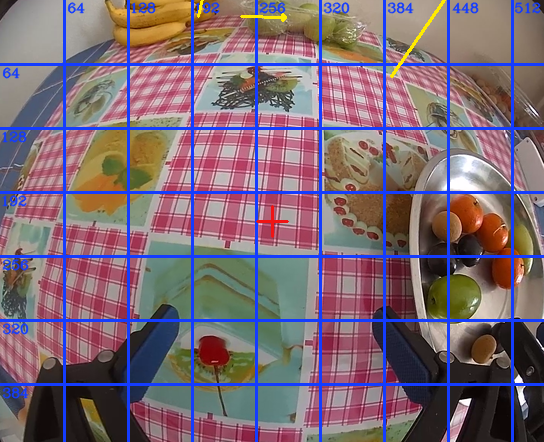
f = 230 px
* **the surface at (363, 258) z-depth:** 0.153 meters
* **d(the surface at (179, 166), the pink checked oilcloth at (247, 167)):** 0.057 meters
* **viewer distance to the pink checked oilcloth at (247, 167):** 0.178 meters
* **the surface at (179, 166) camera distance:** 0.178 meters
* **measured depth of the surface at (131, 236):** 0.154 meters
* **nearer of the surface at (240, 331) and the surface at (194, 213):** the surface at (240, 331)
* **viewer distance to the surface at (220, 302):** 0.139 meters
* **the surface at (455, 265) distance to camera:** 0.134 meters
